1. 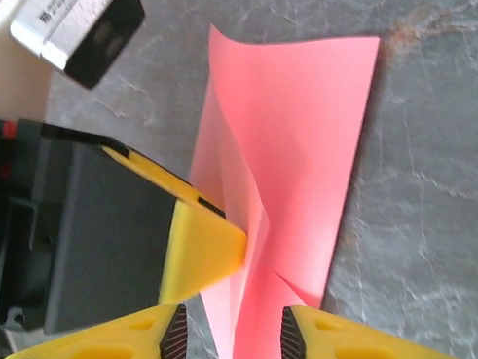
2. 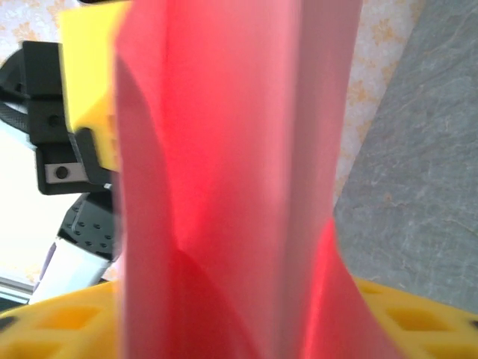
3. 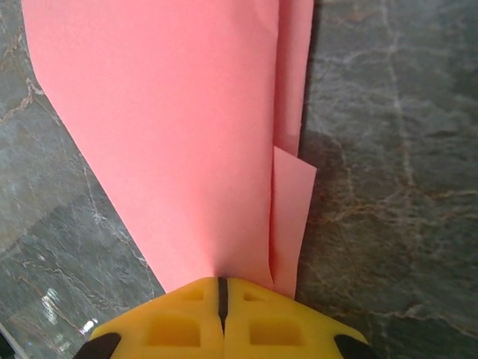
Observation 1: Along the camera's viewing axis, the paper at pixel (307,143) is 155 millimetres out.
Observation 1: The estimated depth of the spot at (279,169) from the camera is 165 millimetres.
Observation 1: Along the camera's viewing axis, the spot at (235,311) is 164 millimetres out.
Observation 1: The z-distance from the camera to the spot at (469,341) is 111 millimetres.
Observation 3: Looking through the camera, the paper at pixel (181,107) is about 78 millimetres away.
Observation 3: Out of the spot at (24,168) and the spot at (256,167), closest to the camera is the spot at (256,167).
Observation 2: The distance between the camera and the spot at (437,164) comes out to 399 millimetres.
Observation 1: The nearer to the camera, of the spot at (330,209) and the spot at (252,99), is the spot at (330,209).
